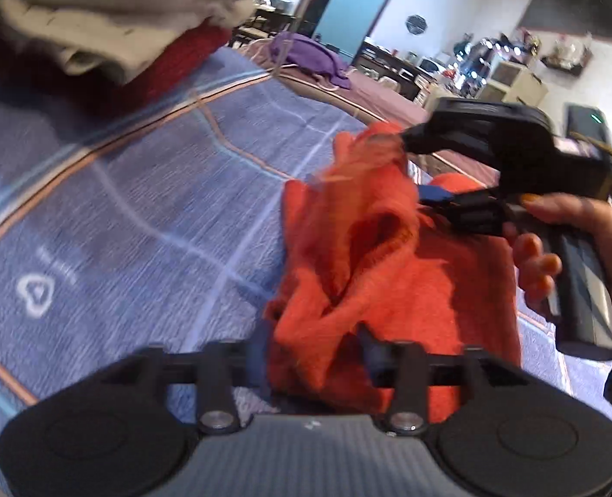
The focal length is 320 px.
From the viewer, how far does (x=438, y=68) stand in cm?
398.5

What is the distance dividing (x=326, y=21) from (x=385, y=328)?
5460 millimetres

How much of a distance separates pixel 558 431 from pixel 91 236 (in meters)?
0.239

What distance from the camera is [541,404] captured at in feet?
0.177

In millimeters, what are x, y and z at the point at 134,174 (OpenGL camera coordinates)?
(-138, 59, -229)

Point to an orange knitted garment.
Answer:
(352, 248)

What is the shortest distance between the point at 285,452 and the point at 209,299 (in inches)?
6.25

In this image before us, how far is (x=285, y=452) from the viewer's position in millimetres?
52

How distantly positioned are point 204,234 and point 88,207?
9.1 centimetres

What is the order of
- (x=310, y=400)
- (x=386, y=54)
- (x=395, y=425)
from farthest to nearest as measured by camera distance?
1. (x=386, y=54)
2. (x=310, y=400)
3. (x=395, y=425)

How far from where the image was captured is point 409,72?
415.8 centimetres

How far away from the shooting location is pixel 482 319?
0.186 metres

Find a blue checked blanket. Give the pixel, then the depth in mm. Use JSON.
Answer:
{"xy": [135, 213], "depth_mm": 215}

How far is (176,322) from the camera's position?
0.176 metres

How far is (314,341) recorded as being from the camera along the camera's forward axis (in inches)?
5.30

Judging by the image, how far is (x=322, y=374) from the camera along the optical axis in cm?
13.9

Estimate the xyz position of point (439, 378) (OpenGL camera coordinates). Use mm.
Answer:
(42, -41, -89)

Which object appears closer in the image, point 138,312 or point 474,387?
point 474,387

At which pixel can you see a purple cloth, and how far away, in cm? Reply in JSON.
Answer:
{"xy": [308, 55], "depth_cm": 85.2}

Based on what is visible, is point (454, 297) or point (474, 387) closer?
point (474, 387)
